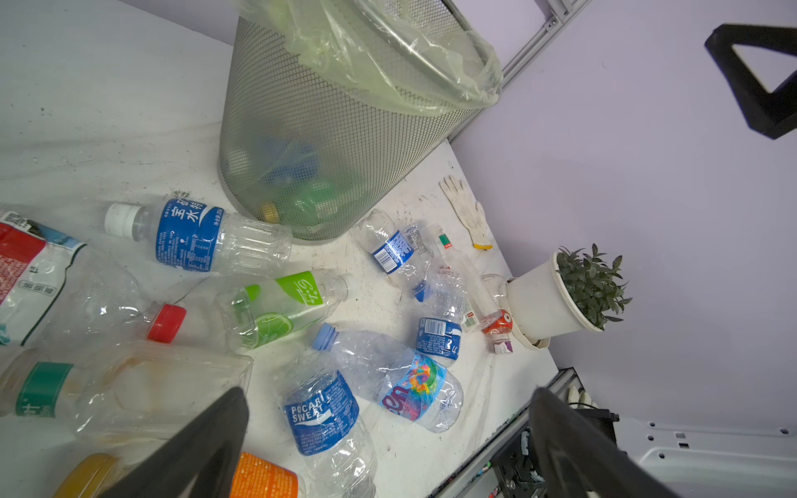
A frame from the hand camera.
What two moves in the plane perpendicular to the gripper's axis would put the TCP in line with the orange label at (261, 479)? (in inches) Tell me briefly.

You'd move 4.0in left and 6.6in down.

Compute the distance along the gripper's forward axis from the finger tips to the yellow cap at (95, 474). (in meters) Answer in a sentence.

In the pointing direction, the distance still to close between the jaws and the yellow cap at (95, 474) is 0.043m.

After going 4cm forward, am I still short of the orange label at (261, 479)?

yes

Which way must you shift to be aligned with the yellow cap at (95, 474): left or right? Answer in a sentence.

For alignment with the yellow cap at (95, 474), the direction of travel is left.

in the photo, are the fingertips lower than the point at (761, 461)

No.

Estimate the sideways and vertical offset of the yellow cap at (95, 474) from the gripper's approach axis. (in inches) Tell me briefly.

Move 7.6in left and 4.8in down.

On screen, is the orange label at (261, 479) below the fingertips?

Yes.

